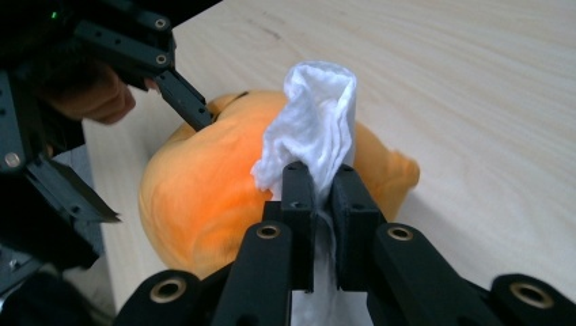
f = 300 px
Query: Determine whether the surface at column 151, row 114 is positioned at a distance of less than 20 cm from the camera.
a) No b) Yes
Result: a
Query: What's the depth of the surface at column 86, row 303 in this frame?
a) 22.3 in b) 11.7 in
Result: b
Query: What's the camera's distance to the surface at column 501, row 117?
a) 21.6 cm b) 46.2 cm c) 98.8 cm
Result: a
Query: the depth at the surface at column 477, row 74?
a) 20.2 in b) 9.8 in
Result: b
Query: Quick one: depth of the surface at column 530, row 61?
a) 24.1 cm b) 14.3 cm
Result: a
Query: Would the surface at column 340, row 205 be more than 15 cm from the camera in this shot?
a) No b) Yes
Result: a
